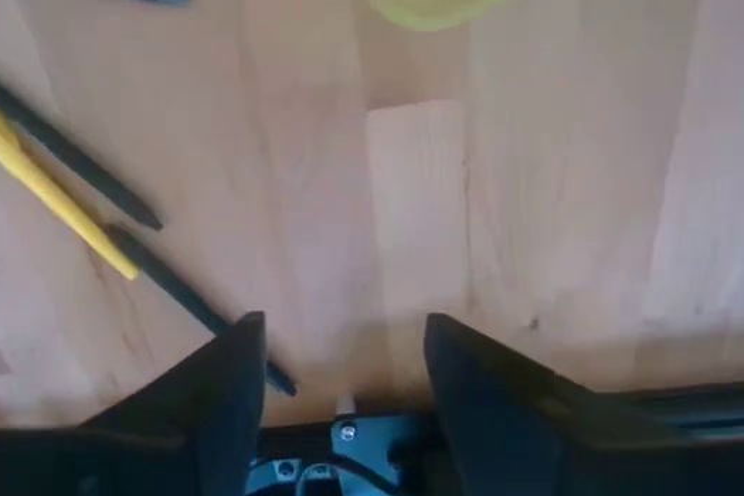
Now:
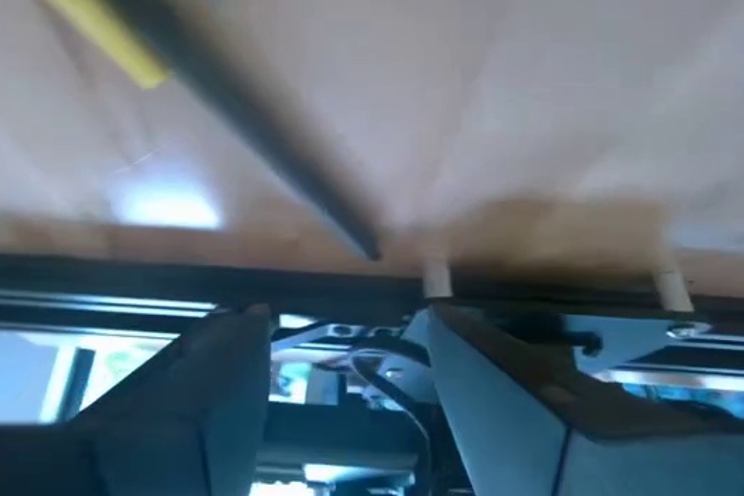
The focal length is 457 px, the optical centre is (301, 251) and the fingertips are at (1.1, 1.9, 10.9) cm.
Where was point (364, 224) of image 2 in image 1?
[275, 365]
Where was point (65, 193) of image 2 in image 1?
[89, 375]
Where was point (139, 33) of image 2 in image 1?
[125, 252]
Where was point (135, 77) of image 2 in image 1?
[124, 273]
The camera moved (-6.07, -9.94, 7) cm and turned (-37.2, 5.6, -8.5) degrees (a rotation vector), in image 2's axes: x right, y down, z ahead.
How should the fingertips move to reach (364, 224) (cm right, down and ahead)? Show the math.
Match in image 1: (275, 365)
Lens distortion: small
With the camera's turn undone = (275, 365) rotated by (37.2, -5.6, 8.5) degrees = (231, 46)
Parallax in y = 46 - 224 = -178 px
Pixels from centre = 46 - 251 = -205 px
Depth = (focal length * move down - pixels from centre * move ahead) / parallax = (457 * (-9.94) - (-205) * 7) / (-178) = (-4542.58 - (-1435)) / (-178) = -3107.58 / (-178) = 17.5 cm
Right of the camera = (x - centre x) * depth / focal length = (364 - 301) * 17.5 / 457 = 2.4 cm
Down from the camera = (y - centre y) * depth / focal length = (224 - 251) * 17.5 / 457 = -1.0 cm
Offset = (right, down, depth) - fingertips = (2.4, -1.0, 17.5) - (1.1, 1.9, 10.9) = (1.3, -2.9, 6.6) cm
Would the fingertips close on that exact spot? no
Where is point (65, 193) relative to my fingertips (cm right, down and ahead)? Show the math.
Match in image 1: (89, 375)
Lens distortion: small
With the camera's turn undone = (89, 375) rotated by (37.2, -5.6, 8.5) degrees = (20, 23)
Parallax in y = 23 - 193 = -170 px
Pixels from centre = 23 - 251 = -228 px
Depth = (focal length * move down - pixels from centre * move ahead) / parallax = (457 * (-9.94) - (-228) * 7) / (-170) = (-4542.58 - (-1596)) / (-170) = -2946.58 / (-170) = 17.3 cm
Right of the camera = (x - centre x) * depth / focal length = (65 - 301) * 17.3 / 457 = -8.9 cm
Down from the camera = (y - centre y) * depth / focal length = (193 - 251) * 17.3 / 457 = -2.2 cm
Offset = (right, down, depth) - fingertips = (-8.9, -2.2, 17.3) - (1.1, 1.9, 10.9) = (-10.0, -4.1, 6.4) cm
Would the fingertips close on that exact spot? no
